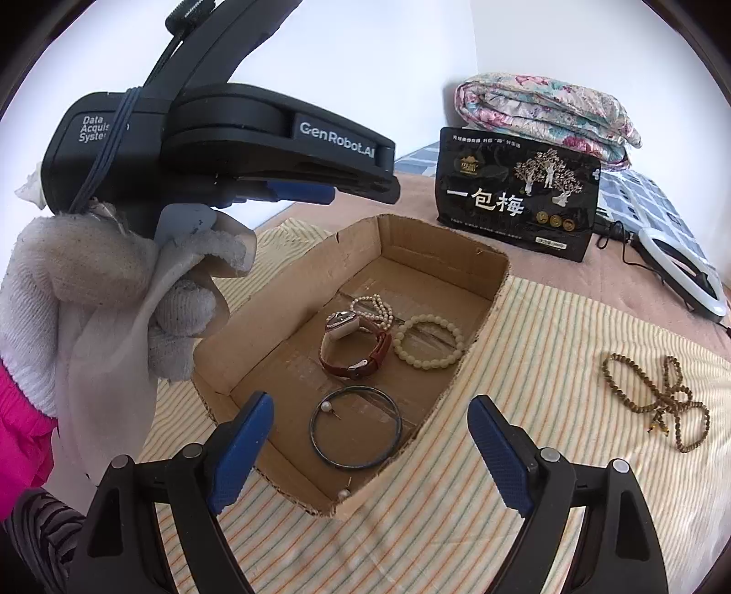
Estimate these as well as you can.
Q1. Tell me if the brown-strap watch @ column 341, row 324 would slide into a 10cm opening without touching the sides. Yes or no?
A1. yes

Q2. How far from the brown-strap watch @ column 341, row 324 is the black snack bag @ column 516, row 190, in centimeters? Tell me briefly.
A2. Somewhere around 29.4cm.

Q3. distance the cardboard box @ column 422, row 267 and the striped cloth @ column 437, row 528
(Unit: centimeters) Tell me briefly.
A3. Close to 26.0cm.

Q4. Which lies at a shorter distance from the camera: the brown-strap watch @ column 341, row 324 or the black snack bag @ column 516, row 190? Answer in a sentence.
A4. That would be the brown-strap watch.

